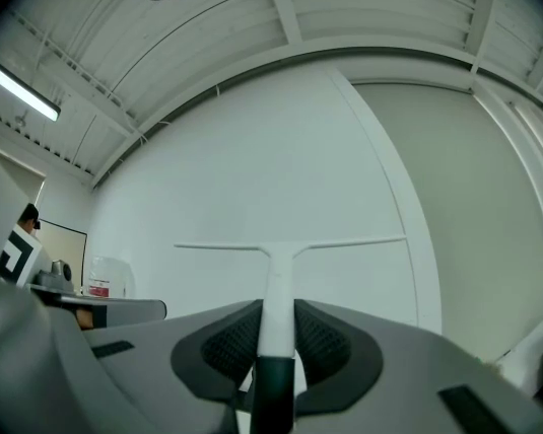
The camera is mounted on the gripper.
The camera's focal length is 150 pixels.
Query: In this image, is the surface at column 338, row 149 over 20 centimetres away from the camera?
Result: Yes
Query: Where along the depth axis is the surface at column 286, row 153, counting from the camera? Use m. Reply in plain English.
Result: The camera is separated from the surface at column 286, row 153 by 0.642 metres.
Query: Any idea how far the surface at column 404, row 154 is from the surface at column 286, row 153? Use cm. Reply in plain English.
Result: From the surface at column 404, row 154 to the surface at column 286, row 153 it is 61.5 centimetres.
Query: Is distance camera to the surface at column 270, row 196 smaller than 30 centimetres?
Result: No
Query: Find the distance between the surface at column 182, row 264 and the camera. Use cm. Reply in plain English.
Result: The z-distance from the camera to the surface at column 182, row 264 is 63.4 centimetres.
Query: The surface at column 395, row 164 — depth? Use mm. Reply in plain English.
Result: The distance between the lens and the surface at column 395, row 164 is 467 millimetres.
